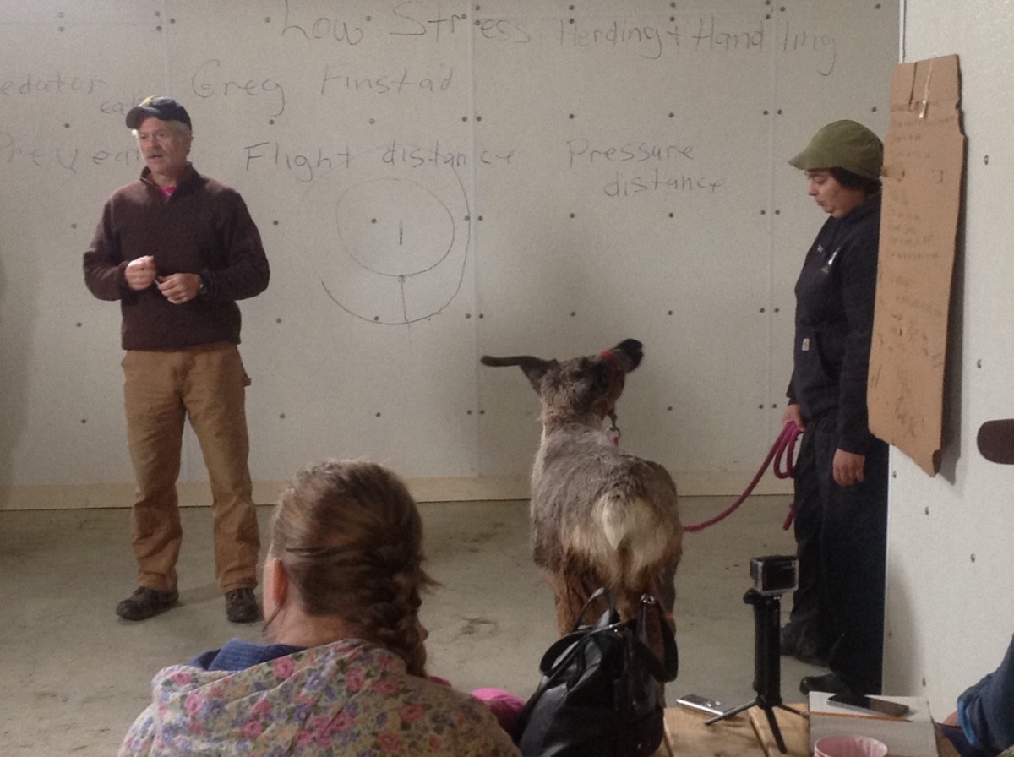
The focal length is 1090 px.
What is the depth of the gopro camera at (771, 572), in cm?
195.5
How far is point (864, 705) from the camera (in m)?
1.853
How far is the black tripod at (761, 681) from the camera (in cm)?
198.5
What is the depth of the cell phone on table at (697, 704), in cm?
203.1
